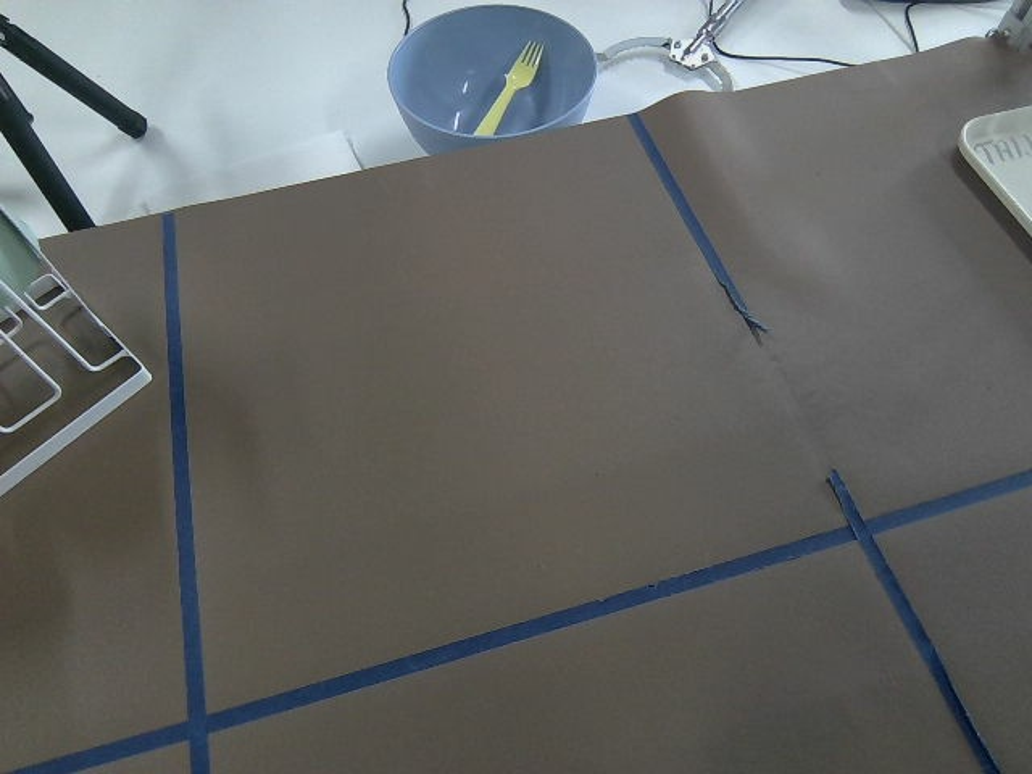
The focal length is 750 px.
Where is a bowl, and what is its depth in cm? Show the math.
Position in the image: (449, 65)
Edges: (392, 93), (592, 51)
Span in pixels = √((592 − 392)² + (93 − 51)²) = 204 px
True span ≈ 19.4 cm
Depth = focal length × true span ÷ span in pixels = 750 × 19.4 ÷ 204 = 71.3 cm
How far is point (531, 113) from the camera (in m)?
0.751
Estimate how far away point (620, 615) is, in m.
0.434
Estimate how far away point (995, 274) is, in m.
0.555
